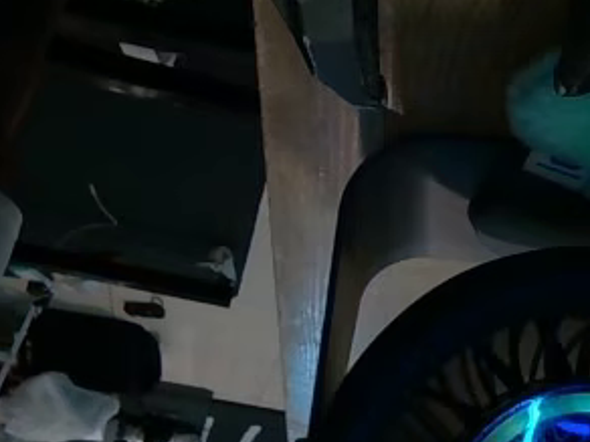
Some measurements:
How far away from the viewer does point (x=489, y=200) sit in millimetres? Tell me briefly.
Looks like 235 mm.
Point (x=390, y=408) vs point (x=532, y=11), which is nearer the lens? Answer in a sentence.
It's point (x=390, y=408).
how much farther is point (x=481, y=150) compared to point (x=411, y=354)
I need it in millimetres. Tell me briefly.
Just about 66 mm.
How far would I have to move to get from point (x=403, y=126) to point (x=390, y=408) in a straight line in millimetres? Answer in a sentence.
I'd say 111 mm.
If you measured from the camera, would point (x=445, y=9) or point (x=403, y=126) be closer? Answer in a sentence.
Point (x=445, y=9) is in front.
